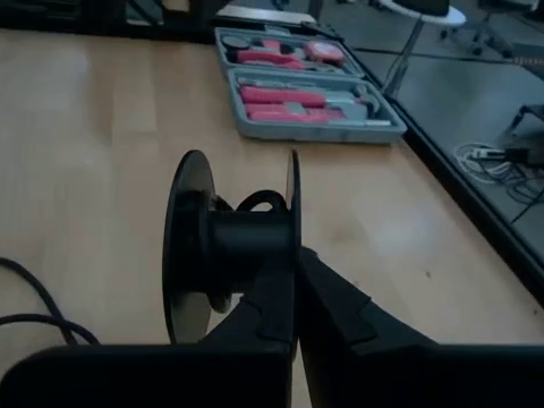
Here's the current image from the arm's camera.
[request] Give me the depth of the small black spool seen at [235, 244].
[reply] 12.0 cm
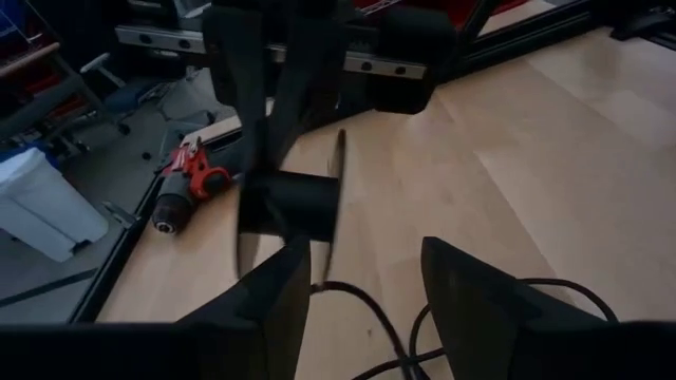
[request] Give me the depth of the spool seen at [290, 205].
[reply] 13.2 cm
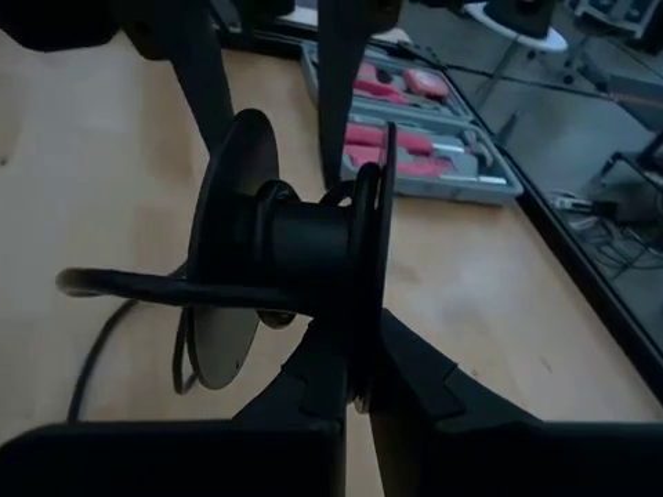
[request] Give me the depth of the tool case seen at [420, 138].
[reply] 47.9 cm
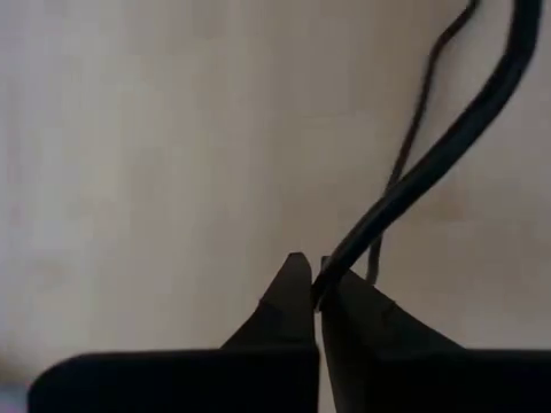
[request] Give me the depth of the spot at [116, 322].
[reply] 25.7 cm
